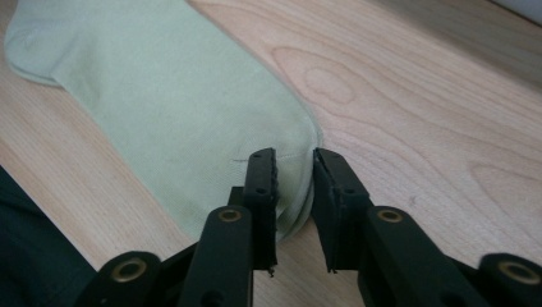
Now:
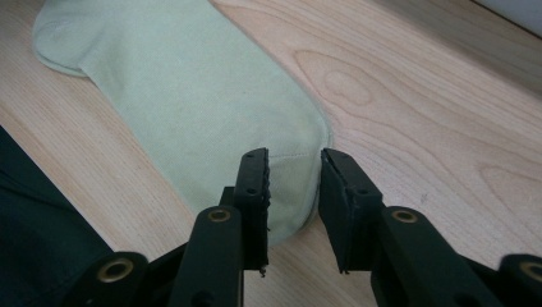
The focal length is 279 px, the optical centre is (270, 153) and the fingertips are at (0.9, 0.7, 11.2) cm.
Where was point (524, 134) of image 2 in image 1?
[519, 129]
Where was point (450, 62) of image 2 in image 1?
[438, 53]
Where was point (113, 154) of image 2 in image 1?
[89, 164]
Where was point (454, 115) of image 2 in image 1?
[443, 111]
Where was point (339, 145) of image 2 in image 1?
[325, 145]
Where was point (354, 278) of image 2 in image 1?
[342, 277]
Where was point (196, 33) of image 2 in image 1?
[172, 34]
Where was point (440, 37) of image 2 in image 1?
[426, 27]
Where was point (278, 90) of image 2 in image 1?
[259, 88]
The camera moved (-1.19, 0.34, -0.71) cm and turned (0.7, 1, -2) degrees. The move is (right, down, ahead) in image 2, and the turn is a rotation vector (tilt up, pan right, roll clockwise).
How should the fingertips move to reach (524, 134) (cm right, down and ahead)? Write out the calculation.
In image 1: (519, 129)
Lens distortion: small
With the camera's turn undone = (519, 129) rotated by (-0.7, -1, 2) degrees = (511, 141)
Disparity in x = 511 - 524 = -13 px
Pixels from centre = 511 - 270 = 241 px
Depth = (focal length * move right - pixels from centre * move ahead) / disparity = (279 * (-1.19) - 241 * (-0.71)) / (-13) = (-332.01 - (-171.11)) / (-13) = -160.9 / (-13) = 12.4 cm
Right of the camera = (x - centre x) * depth / focal length = (524 - 270) * 12.4 / 279 = 11.3 cm
Down from the camera = (y - centre y) * depth / focal length = (134 - 153) * 12.4 / 279 = -0.8 cm
From the fingertips = (right, down, depth) - fingertips = (11.3, -0.8, 12.4) - (0.9, 0.7, 11.2) = (10.4, -1.5, 1.2) cm
Between the fingers? no
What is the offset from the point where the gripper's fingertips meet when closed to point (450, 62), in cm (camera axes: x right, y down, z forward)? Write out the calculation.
In image 1: (438, 53)
Lens distortion: small
With the camera's turn undone = (438, 53) rotated by (-0.7, -1, 2) degrees = (434, 64)
Disparity in x = 434 - 450 = -16 px
Pixels from centre = 434 - 270 = 164 px
Depth = (focal length * move right - pixels from centre * move ahead) / disparity = (279 * (-1.19) - 164 * (-0.71)) / (-16) = (-332.01 - (-116.44)) / (-16) = -215.57 / (-16) = 13.5 cm
Right of the camera = (x - centre x) * depth / focal length = (450 - 270) * 13.5 / 279 = 8.7 cm
Down from the camera = (y - centre y) * depth / focal length = (62 - 153) * 13.5 / 279 = -4.4 cm
From the fingertips = (right, down, depth) - fingertips = (8.7, -4.4, 13.5) - (0.9, 0.7, 11.2) = (7.8, -5.1, 2.3) cm
Between the fingers? no
